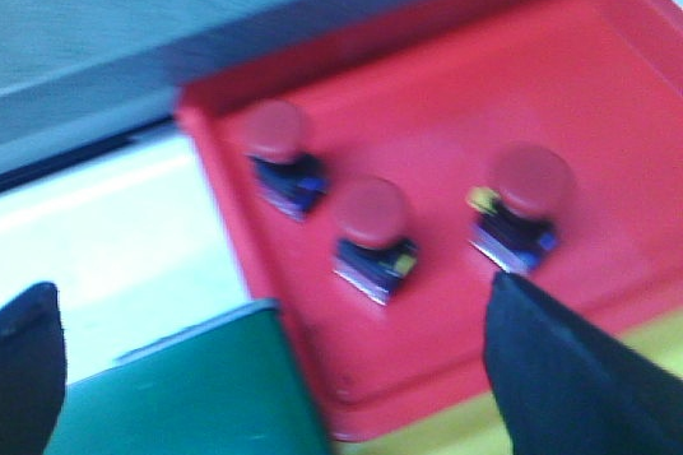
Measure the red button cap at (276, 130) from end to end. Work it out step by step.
Physical size ≈ 3.4 cm
Edges: (244, 125), (304, 136)
Apparent size = √((304 - 244)² + (136 - 125)²) = 61 px
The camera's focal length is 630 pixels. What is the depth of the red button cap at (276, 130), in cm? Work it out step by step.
Distance from the camera = focal length × physical size / apparent size = 630 × 3.4 / 61 = 35.1 cm
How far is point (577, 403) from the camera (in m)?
0.085
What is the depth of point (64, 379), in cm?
11.2
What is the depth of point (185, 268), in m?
0.389
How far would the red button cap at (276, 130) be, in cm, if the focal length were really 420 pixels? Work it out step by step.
Distance from the camera = focal length × physical size / apparent size = 420 × 3.4 / 61 = 23.4 cm
